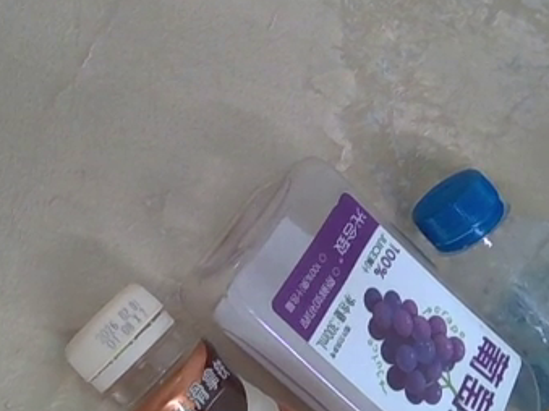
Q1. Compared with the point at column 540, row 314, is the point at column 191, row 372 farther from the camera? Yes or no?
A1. no

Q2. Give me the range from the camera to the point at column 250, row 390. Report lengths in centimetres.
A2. 19.1

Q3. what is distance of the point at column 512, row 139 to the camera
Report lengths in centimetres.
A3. 33.3

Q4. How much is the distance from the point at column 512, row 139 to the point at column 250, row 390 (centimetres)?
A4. 21.0

